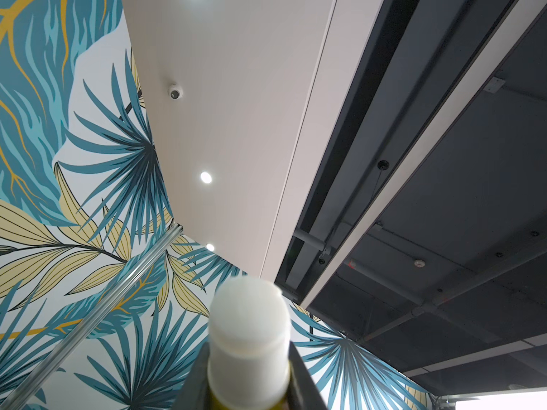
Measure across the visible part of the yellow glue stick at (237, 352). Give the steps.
Physical span ≈ 2.1 cm
Edges: (209, 352), (287, 352)
Apparent span = 287 - 209 = 78 px
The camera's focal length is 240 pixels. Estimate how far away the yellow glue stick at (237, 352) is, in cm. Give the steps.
Distance = focal length × physical span / apparent span = 240 × 2.1 / 78 = 6.5 cm
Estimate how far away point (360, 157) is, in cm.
224.1
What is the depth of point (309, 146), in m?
1.80
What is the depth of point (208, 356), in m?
0.08
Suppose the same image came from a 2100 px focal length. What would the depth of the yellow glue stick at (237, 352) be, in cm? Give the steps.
Distance = focal length × physical span / apparent span = 2100 × 2.1 / 78 = 56.5 cm
